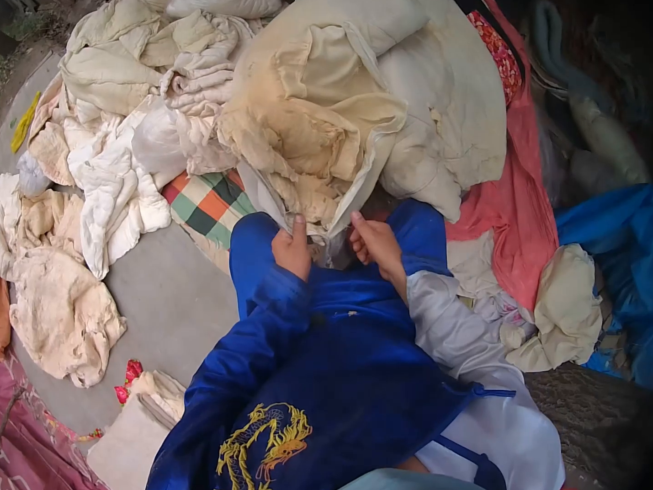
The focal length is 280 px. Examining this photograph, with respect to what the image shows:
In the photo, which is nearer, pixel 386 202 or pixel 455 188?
pixel 455 188

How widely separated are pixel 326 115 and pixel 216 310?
920mm

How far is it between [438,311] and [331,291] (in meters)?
0.237

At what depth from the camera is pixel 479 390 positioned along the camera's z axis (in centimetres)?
24.6

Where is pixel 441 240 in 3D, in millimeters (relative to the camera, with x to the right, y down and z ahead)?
(271, -8, 622)

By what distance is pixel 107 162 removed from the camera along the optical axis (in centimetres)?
89.6

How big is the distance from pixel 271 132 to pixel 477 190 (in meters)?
0.905

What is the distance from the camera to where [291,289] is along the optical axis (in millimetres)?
476

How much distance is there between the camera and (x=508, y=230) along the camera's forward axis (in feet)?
3.342

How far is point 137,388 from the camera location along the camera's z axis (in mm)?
944

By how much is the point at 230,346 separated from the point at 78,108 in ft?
4.822

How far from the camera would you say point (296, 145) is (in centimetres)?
47.7

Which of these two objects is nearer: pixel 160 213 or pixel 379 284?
pixel 379 284

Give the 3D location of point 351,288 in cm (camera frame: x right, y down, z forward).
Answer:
(5.5, 9.4, 60.2)

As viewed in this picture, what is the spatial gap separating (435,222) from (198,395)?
23.85 inches

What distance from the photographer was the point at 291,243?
0.493 m

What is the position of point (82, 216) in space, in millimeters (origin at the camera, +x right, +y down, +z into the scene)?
(-1119, -126, 930)

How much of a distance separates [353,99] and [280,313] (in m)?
0.450

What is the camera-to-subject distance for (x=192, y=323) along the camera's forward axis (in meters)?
1.089

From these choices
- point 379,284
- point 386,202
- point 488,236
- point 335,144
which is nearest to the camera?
point 335,144

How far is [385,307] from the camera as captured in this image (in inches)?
23.58

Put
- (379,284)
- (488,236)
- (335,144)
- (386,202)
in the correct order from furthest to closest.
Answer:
(488,236)
(386,202)
(379,284)
(335,144)
